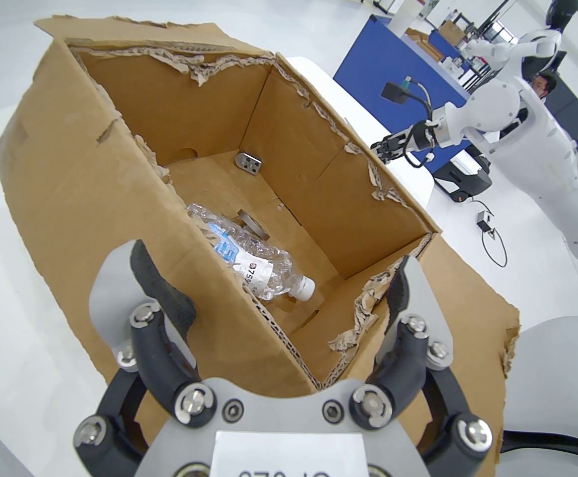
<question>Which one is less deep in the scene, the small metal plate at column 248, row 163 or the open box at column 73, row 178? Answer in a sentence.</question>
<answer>The open box is closer to the camera.</answer>
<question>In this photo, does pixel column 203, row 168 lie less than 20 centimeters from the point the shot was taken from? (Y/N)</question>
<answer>N.</answer>
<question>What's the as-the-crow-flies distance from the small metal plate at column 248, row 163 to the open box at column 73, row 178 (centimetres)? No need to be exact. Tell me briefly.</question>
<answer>Around 27 centimeters, point to point.</answer>
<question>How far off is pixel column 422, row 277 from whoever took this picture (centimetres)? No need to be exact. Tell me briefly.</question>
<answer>11 centimeters or so.</answer>
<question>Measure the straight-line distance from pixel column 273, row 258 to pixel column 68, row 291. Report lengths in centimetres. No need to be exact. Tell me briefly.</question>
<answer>Estimated: 19 centimeters.</answer>
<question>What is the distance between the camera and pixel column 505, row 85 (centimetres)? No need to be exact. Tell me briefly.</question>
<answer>Close to 36 centimeters.</answer>
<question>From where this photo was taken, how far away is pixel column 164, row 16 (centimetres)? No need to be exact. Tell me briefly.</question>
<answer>Looks like 172 centimeters.</answer>
